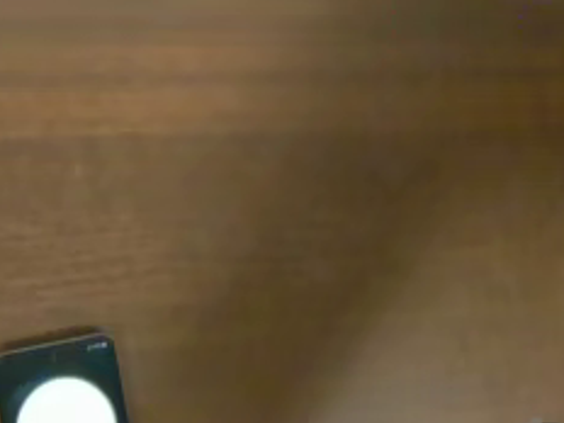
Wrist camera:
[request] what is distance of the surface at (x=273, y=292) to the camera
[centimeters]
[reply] It's about 51 cm away.
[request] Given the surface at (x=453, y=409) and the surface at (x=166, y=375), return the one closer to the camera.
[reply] It looks like the surface at (x=166, y=375) is nearer.
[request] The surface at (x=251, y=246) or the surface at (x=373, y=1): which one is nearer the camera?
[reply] Should be the surface at (x=251, y=246).
